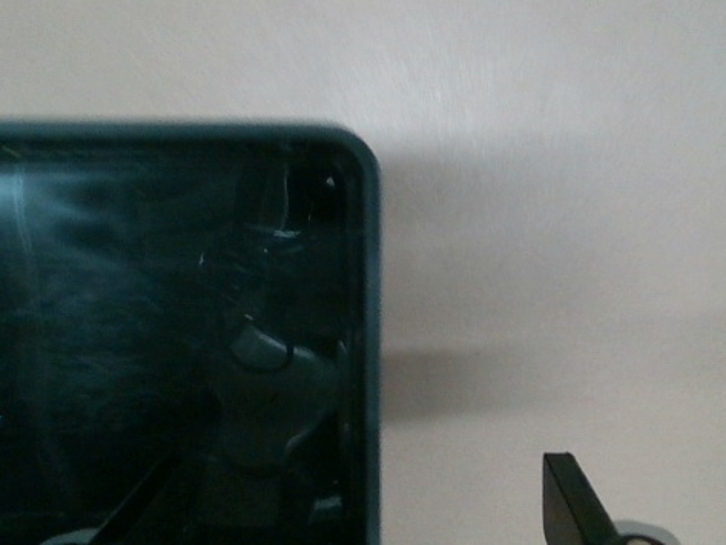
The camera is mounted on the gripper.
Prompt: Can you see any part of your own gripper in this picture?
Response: Yes, at the bottom edge.

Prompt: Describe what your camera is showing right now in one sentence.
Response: A dark, glossy object with a rounded corner fills the left side of the view against a plain pale surface, with the black tips of the gripper's fingers showing at the bottom edge.

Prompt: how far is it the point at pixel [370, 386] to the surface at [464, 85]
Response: Around 12.9 cm.

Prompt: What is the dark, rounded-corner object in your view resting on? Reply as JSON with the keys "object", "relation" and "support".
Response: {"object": "dark rounded-corner object", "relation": "on", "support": "pale surface"}

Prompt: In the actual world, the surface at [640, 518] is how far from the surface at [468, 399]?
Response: Around 10.2 cm.

